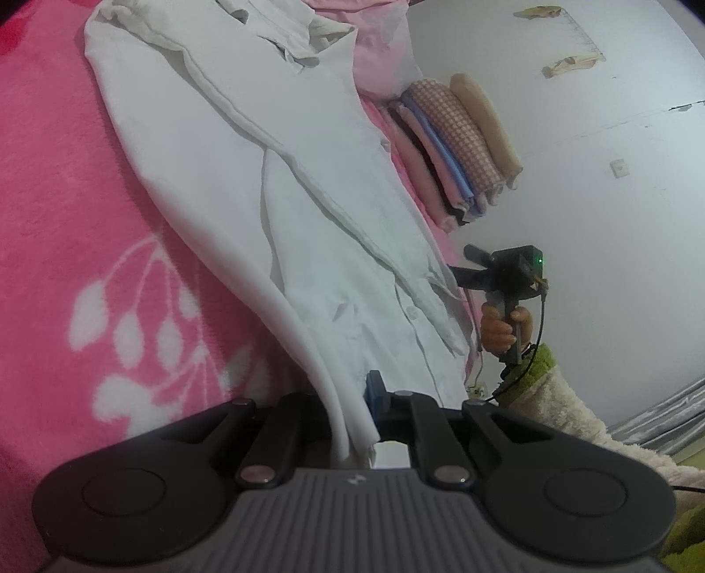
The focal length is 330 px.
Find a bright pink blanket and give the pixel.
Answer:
(66, 199)

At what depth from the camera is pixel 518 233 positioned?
1.359 metres

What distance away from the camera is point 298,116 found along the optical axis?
0.209 m

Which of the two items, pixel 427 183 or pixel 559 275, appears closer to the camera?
pixel 427 183

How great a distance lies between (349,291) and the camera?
0.186 metres

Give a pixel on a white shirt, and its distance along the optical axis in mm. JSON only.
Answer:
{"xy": [273, 176], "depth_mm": 160}

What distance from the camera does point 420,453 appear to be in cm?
6.8

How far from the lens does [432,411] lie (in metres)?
0.090

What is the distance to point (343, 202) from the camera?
0.723ft

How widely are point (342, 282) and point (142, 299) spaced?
4.56 inches

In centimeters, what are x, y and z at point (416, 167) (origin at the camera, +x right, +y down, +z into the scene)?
(12.9, -27.4, 62.9)

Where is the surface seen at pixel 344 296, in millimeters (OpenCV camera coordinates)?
(-5, -3, 181)

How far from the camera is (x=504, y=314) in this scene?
0.450 meters

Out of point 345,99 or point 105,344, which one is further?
point 345,99

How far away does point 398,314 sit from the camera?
0.233 m

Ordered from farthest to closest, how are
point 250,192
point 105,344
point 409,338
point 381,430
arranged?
1. point 409,338
2. point 250,192
3. point 381,430
4. point 105,344

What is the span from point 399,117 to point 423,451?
71.1 cm

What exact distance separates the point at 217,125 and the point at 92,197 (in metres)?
0.080

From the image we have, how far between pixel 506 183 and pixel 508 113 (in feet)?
3.388

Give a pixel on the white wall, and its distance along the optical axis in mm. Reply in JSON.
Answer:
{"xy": [595, 176], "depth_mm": 1162}
